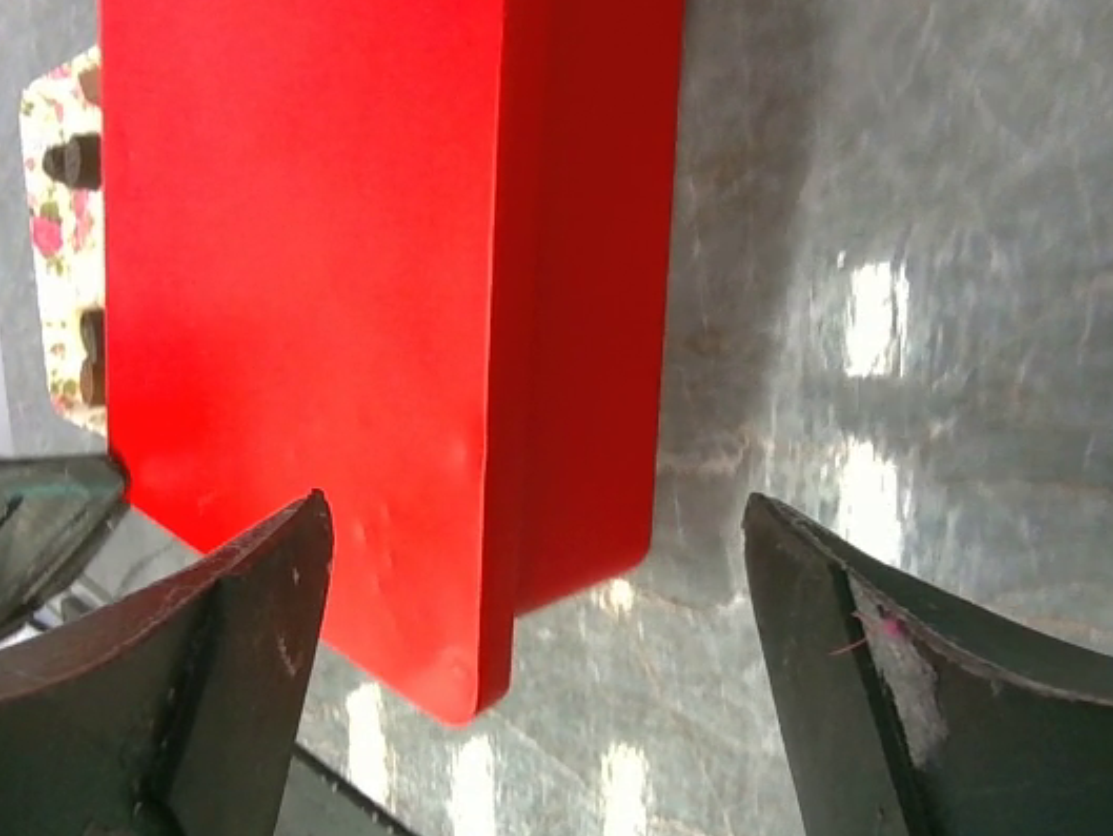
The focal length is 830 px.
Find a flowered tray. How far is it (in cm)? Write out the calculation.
Location: (57, 112)
Endpoints: (59, 65), (70, 421)
Size in the image = sqrt((70 - 59)^2 + (421 - 65)^2) = 356 px
Real size: about 22.2 cm
Distance = focal length * real size / size in the image = 830 * 22.2 / 356 = 51.8 cm
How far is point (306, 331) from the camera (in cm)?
20.6
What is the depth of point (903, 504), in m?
0.180
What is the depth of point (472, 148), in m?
0.158
